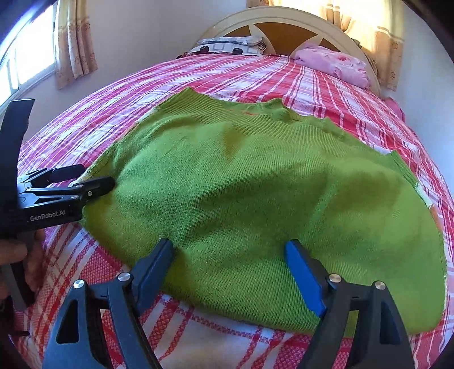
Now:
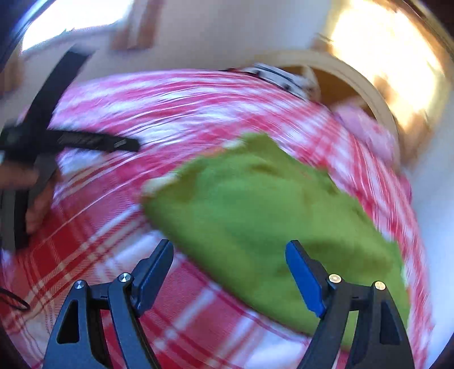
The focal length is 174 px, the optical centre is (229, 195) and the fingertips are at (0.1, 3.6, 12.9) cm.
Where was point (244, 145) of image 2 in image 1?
[158, 111]
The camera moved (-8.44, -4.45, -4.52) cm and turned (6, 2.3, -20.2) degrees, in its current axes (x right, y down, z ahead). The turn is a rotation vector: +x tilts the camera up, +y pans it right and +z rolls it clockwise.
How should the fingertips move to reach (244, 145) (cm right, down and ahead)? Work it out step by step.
Same point in image 1: (158, 111)
Lens distortion: too large to triangulate
Depth by eye ~ 26.0 cm
Right of the camera ~ 2.4 cm
Down from the camera ~ -7.6 cm
From the fingertips = (right, down, depth) - fingertips = (2.4, -7.6, 26.0) - (0.1, 3.6, 12.9) = (2.3, -11.2, 13.1) cm
If I closed now, would that point be between the fingertips? no
